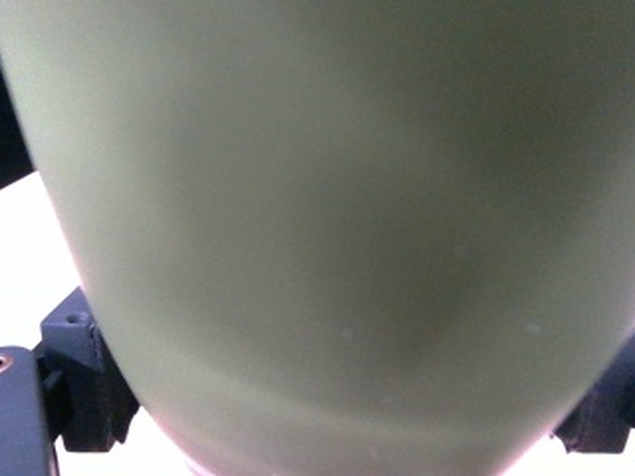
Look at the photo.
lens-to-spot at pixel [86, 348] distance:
3 inches
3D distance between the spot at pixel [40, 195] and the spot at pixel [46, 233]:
2 inches
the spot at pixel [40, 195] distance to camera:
16 inches
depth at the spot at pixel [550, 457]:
10 inches
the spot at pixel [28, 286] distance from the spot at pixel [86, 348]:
12 inches
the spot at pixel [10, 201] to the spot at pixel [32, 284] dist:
5 inches
